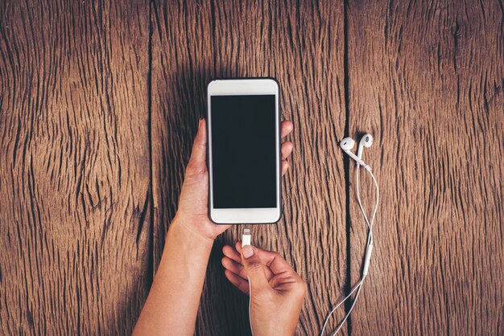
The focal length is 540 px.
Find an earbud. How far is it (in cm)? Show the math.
Location: (349, 149)
Edges: (342, 140), (369, 170)
Size in the image = √((369 - 342)² + (170 - 140)²) = 40 px
Physical size ≈ 4.2 cm
Distance from the camera = focal length · physical size / size in the image = 540 · 4.2 / 40 = 56.7 cm
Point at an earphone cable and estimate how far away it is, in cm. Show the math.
Location: (369, 243)
Edges: (333, 335), (373, 174)
Size in the image = √((373 - 333)² + (335 - 174)²) = 166 px
Physical size ≈ 17.1 cm
Distance from the camera = focal length · physical size / size in the image = 540 · 17.1 / 166 = 55.6 cm
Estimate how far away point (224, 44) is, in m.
0.57
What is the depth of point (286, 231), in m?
0.56
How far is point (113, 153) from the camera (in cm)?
56.6
